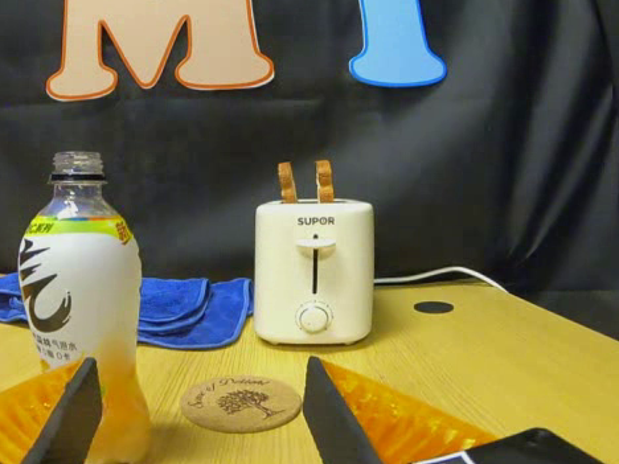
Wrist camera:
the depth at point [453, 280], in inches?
27.2 inches

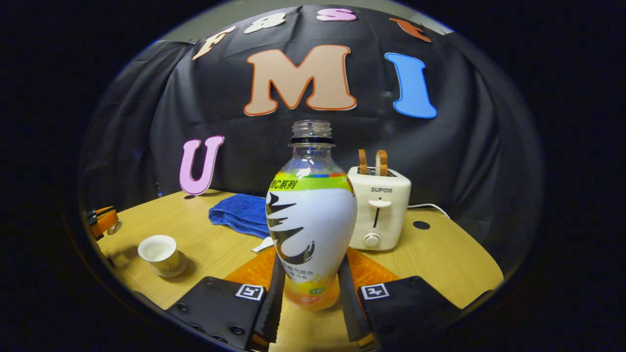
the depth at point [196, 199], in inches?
20.3 inches

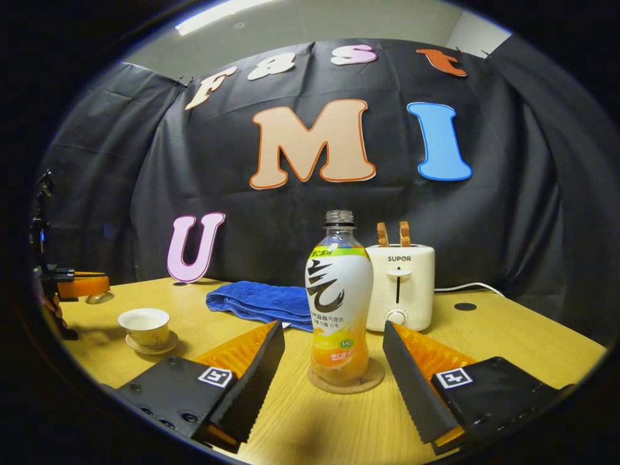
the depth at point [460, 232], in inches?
16.7 inches

